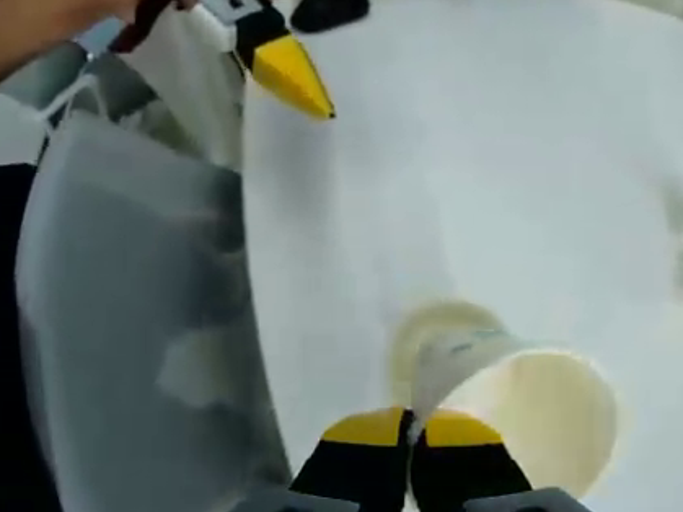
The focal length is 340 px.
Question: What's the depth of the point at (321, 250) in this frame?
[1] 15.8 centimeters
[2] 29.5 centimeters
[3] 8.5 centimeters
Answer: 2

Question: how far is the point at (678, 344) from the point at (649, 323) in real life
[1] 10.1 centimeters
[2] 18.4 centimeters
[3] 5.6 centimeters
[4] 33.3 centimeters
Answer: 3

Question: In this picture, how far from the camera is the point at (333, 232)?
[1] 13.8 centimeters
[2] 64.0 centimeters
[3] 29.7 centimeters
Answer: 3

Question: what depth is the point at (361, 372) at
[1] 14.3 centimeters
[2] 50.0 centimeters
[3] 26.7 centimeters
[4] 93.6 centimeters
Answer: 3

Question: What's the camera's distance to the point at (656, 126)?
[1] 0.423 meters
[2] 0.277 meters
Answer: 2

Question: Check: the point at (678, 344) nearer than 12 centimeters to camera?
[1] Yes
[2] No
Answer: 2

